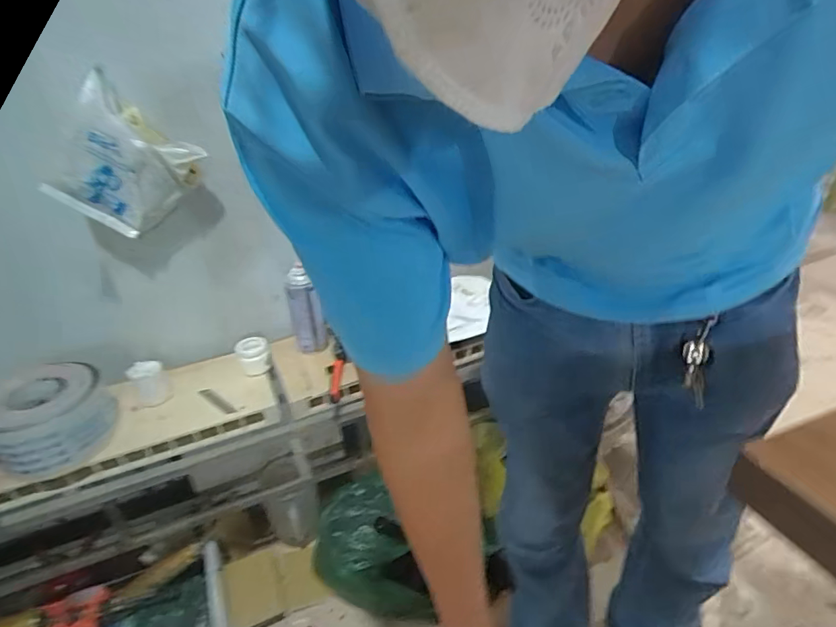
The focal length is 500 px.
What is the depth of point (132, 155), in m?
0.80
